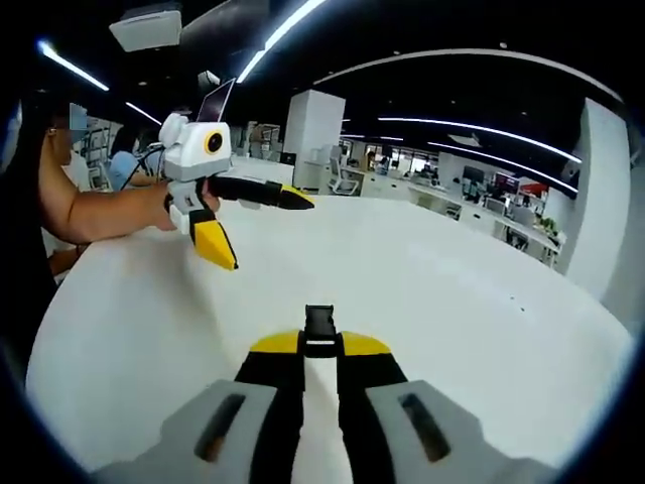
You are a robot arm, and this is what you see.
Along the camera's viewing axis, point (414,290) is 26 centimetres out.
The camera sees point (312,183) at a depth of 469 centimetres.
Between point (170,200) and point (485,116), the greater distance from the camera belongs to point (485,116).
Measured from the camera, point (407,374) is 14 centimetres away.
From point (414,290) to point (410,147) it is 587 centimetres.
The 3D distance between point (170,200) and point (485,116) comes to 478 centimetres.
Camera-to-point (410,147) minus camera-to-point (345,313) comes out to 479 centimetres.
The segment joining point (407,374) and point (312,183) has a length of 478 centimetres.
